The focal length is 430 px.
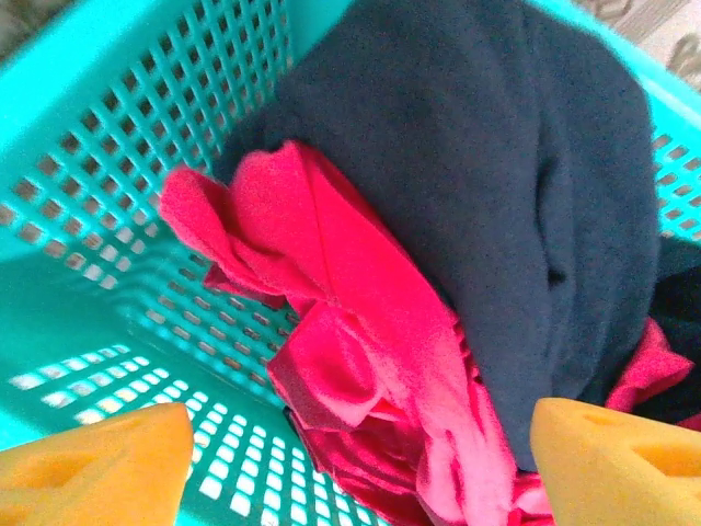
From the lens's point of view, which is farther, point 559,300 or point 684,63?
point 684,63

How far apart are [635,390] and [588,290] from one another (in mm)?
60

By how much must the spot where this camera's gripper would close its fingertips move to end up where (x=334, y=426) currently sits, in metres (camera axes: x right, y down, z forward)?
(-0.010, 0.030, 0.076)

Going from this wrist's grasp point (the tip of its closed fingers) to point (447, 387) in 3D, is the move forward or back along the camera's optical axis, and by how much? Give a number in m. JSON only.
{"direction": "forward", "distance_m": 0.035}

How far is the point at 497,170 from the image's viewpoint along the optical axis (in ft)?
0.44

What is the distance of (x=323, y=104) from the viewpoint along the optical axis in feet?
0.47

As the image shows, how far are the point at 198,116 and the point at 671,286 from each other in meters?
0.26

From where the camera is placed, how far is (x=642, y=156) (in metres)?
0.18

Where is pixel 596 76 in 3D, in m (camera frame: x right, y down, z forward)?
(0.097, -0.075, 0.169)

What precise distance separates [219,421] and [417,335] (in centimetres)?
9.7

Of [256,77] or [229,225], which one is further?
[256,77]

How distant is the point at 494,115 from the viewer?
14.1 centimetres

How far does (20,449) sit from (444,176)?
11.9 cm

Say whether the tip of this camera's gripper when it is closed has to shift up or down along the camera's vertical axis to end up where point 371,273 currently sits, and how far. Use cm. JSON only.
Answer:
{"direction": "up", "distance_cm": 3.1}

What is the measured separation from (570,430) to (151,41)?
0.18m

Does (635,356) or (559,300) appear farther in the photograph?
(635,356)

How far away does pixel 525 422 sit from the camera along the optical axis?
0.15 m

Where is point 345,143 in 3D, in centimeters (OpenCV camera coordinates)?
(-0.3, -3.9, 13.8)

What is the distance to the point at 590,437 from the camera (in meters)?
0.07

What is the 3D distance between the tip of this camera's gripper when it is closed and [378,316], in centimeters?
3.8

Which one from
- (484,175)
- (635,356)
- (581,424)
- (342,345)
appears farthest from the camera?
(635,356)

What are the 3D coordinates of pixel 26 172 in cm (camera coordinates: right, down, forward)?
(-10.1, -2.8, 13.1)

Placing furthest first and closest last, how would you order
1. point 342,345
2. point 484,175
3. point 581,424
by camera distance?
point 342,345, point 484,175, point 581,424

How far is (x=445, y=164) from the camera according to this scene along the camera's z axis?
0.436 ft

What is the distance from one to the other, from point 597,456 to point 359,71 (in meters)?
0.13

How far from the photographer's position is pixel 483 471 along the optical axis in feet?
0.47

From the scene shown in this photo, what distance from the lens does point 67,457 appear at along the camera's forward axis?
2.85 inches
